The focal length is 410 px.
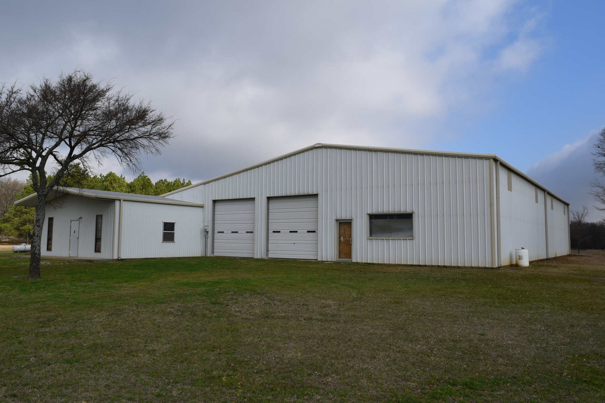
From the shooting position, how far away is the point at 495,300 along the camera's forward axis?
8586 millimetres

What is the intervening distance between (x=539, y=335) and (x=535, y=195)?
70.6 feet

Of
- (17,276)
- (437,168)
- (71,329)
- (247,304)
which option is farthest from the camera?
(437,168)

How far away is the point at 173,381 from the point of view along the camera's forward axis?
4078 mm

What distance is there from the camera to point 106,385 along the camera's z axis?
398 centimetres

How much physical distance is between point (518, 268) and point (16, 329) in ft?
56.7

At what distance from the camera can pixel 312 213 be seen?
20.8m

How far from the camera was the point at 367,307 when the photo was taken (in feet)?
25.3

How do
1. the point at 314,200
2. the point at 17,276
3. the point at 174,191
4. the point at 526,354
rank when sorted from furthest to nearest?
the point at 174,191
the point at 314,200
the point at 17,276
the point at 526,354

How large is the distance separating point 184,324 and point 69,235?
65.3ft

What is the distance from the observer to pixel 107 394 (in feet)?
12.4

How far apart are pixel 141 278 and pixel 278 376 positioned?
897 centimetres

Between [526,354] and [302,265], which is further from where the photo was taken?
[302,265]

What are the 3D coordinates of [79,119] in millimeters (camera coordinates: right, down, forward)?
(-7327, -2700, 13398)

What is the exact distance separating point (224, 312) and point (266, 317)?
87cm

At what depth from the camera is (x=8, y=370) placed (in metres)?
4.35

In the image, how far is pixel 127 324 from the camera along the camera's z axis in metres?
6.29

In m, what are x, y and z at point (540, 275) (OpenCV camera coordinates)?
(8.12, 2.53, 13.91)

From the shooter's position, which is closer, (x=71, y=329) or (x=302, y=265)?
(x=71, y=329)

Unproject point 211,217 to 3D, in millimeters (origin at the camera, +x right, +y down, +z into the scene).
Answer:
(-5433, 954, 24375)

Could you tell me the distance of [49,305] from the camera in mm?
7746

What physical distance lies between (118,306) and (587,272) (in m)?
16.3

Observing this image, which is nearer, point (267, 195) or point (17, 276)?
point (17, 276)
